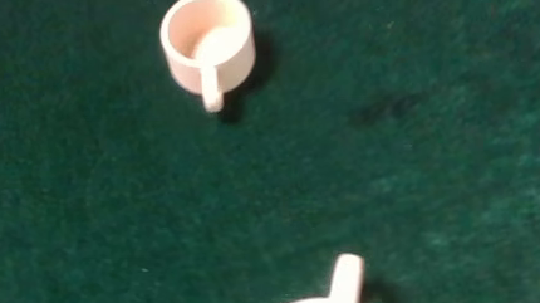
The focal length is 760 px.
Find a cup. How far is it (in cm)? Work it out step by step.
Position in the image: (205, 32)
Opposite edges: (171, 7), (247, 76)
Size in pixels = √((247 - 171)² + (76 - 7)²) = 103 px
Actual size ≈ 5.9 cm
Depth = focal length · actual size / size in pixels = 760 · 5.9 / 103 = 43.5 cm
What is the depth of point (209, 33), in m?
0.456
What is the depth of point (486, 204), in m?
0.402
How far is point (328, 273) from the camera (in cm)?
40.4
